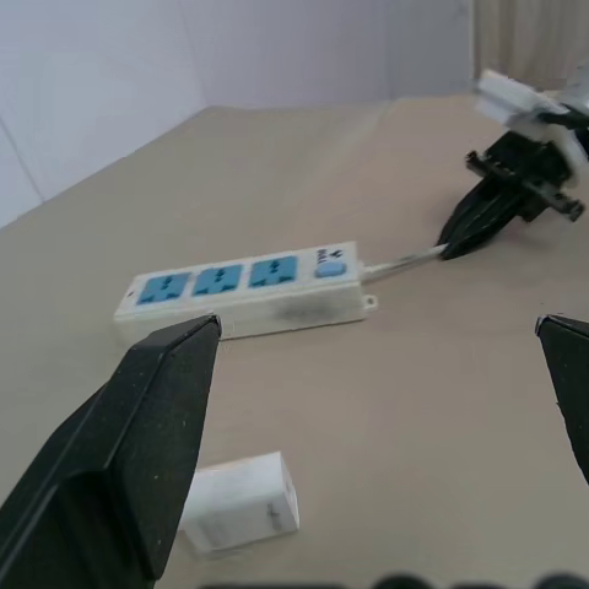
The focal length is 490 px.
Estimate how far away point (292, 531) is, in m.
0.209
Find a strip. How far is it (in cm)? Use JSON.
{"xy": [241, 288], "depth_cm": 32.6}
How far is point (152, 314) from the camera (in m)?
0.323
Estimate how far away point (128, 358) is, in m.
0.075
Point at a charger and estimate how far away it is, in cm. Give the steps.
Position in the image: (241, 503)
Opposite edges: (227, 462), (245, 544)
Size in the image = sqrt((245 - 227)^2 + (544 - 462)^2) = 84 px
True size ≈ 3.6 cm
Depth = focal length * true size / size in the image = 490 * 3.6 / 84 = 21.0 cm
